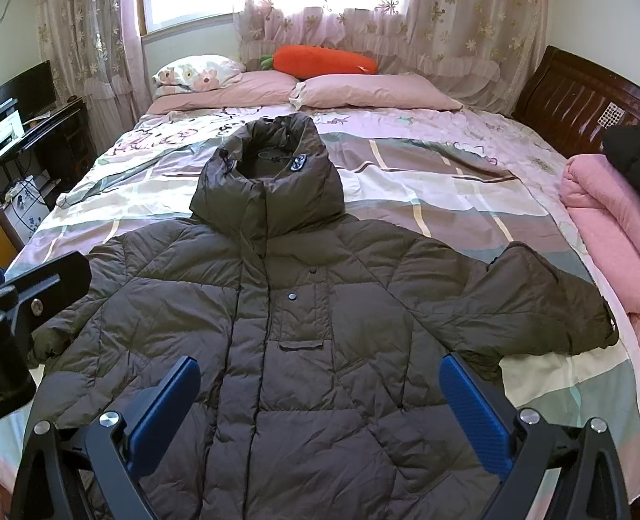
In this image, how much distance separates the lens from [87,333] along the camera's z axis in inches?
12.10

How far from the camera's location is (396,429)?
0.826 ft

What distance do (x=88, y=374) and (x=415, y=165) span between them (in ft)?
2.559

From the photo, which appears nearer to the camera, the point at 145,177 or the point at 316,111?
the point at 145,177

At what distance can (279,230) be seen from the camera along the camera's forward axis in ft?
1.437

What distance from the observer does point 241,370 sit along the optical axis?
303 mm

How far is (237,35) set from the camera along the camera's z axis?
1076 mm

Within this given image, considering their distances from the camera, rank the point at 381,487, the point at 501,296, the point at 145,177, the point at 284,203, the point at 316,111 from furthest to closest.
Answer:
the point at 316,111 → the point at 145,177 → the point at 284,203 → the point at 501,296 → the point at 381,487

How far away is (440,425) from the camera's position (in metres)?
0.249

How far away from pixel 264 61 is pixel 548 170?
1.300m

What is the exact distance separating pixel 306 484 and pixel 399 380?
6.04 inches

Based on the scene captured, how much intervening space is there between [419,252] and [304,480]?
34.8 cm

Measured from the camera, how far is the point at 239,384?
289 millimetres

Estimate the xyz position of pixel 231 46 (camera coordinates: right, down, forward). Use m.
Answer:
(-0.453, -1.108, 1.128)

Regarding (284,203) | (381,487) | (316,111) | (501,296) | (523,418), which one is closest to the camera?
(523,418)

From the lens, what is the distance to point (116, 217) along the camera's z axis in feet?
1.680

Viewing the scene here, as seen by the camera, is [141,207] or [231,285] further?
[141,207]

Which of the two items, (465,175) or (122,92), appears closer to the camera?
(465,175)

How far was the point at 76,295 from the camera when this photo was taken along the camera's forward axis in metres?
0.081

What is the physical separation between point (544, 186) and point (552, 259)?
374 mm

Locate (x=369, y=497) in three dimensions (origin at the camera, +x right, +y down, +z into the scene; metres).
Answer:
(0.045, 0.212, 0.190)

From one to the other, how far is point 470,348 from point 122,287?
1.615 ft

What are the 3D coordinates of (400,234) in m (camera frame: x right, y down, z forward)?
(0.128, -0.041, 0.445)
